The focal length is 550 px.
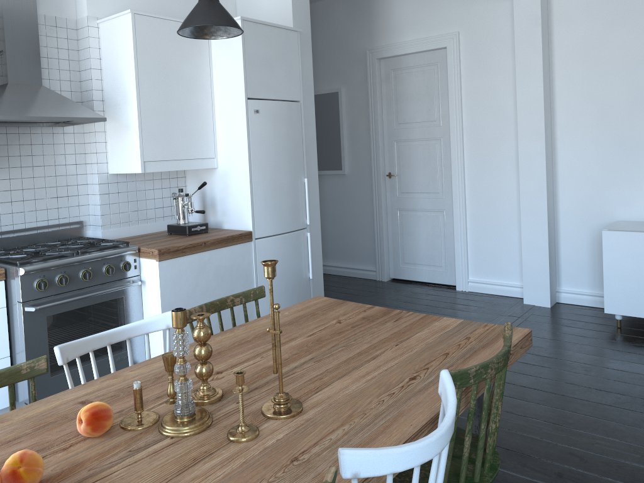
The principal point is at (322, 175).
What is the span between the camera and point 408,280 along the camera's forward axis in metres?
6.00

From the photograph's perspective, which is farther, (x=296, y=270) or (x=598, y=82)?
(x=598, y=82)

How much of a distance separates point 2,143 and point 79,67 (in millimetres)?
736

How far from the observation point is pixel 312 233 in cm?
453

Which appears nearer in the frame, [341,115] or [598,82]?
[598,82]

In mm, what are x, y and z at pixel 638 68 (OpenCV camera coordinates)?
(2478, -834, 4334)

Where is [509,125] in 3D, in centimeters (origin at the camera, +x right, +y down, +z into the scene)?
(169, -45, 499)

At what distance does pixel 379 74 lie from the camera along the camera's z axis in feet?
19.1

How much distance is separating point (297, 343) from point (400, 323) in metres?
0.44

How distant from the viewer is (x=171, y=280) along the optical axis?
3363 mm

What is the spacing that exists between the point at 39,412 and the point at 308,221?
286cm

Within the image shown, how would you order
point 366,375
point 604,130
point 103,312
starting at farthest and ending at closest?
1. point 604,130
2. point 103,312
3. point 366,375

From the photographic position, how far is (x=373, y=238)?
5974mm

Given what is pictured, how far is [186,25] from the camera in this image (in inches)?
122

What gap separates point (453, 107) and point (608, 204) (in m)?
1.59

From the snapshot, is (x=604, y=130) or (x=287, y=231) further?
(x=604, y=130)

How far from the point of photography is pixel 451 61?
17.3 feet

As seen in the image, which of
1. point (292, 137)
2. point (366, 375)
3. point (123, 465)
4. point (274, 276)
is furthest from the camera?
point (292, 137)

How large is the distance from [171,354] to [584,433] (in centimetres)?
212

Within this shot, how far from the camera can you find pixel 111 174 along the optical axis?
12.5 feet

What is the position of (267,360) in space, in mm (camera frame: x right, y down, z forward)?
(-185, 628, 1884)

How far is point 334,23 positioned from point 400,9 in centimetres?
84

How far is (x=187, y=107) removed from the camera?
3.86 metres
